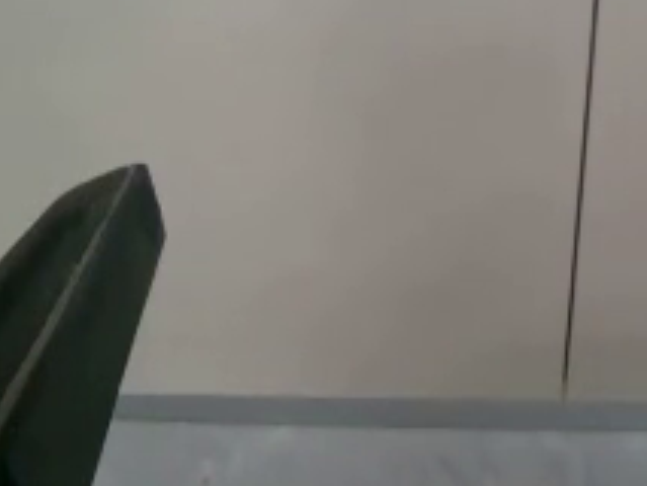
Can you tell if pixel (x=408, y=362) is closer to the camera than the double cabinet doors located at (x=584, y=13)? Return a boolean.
false
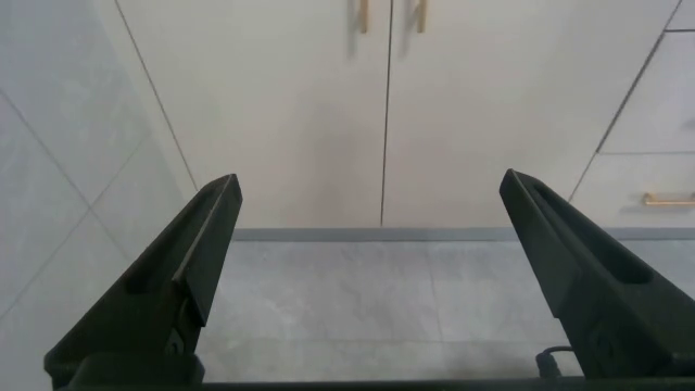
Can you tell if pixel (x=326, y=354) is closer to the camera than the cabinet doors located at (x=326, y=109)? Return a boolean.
false
